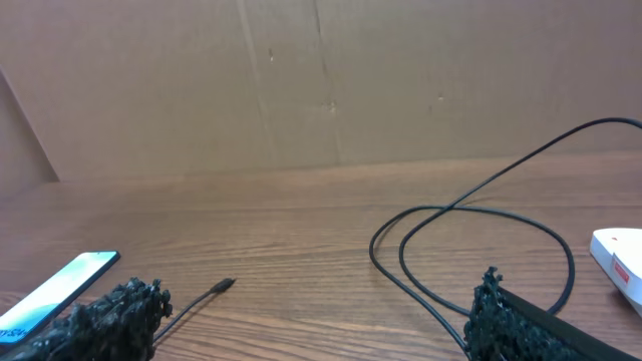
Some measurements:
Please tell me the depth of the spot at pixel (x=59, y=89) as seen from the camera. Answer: 77.2 cm.
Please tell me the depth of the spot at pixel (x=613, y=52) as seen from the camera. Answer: 46.1 cm.
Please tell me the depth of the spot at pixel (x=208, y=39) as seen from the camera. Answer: 61.9 cm.
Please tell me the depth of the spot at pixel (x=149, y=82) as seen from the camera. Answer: 69.5 cm.
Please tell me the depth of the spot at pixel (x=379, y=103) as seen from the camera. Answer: 58.4 cm.
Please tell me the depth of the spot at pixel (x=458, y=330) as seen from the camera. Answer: 28.2 cm.
